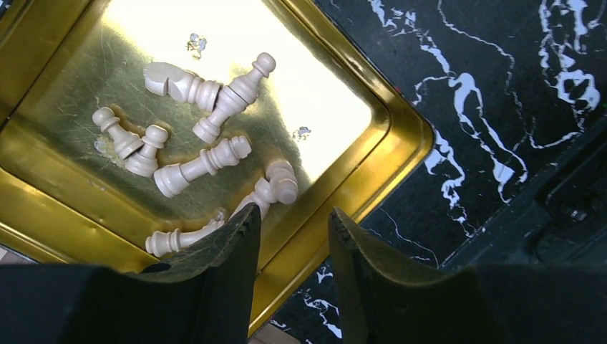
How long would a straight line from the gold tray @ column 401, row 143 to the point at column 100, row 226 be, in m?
0.185 meters
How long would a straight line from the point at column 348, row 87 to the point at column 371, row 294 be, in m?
0.147 meters
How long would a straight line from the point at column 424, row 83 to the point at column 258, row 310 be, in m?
0.172 meters
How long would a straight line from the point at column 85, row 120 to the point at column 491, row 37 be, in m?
0.249 meters
